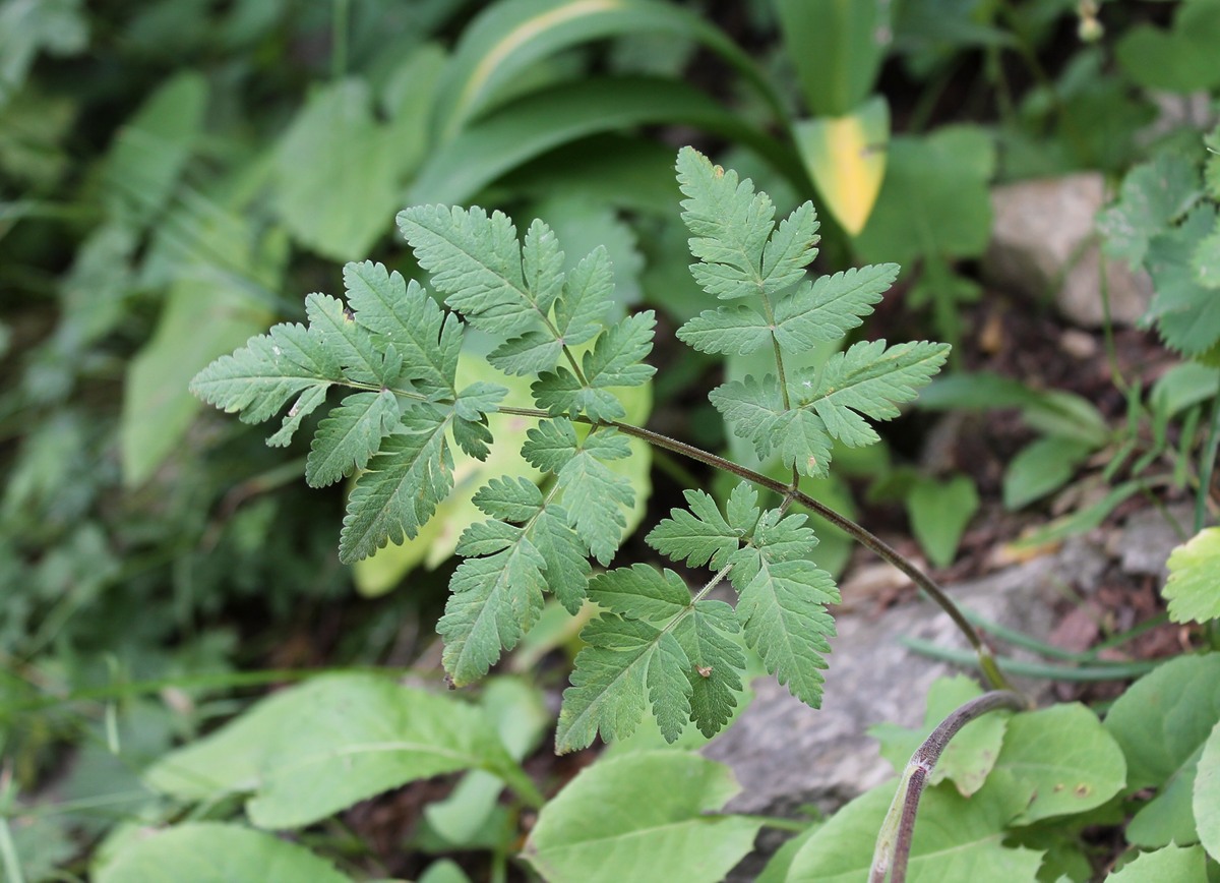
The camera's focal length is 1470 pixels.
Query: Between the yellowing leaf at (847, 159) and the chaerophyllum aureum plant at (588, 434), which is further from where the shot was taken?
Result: The yellowing leaf is more distant.
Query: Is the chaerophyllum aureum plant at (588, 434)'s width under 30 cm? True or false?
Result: true
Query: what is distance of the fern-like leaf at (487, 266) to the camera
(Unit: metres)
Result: Roughly 0.381 m.
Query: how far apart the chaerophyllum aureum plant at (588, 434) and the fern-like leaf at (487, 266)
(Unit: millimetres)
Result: Estimated: 51 mm.
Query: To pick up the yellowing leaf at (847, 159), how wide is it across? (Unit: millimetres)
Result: About 36 mm.
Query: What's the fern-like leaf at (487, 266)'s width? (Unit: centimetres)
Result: Best guess: 2.7 cm.
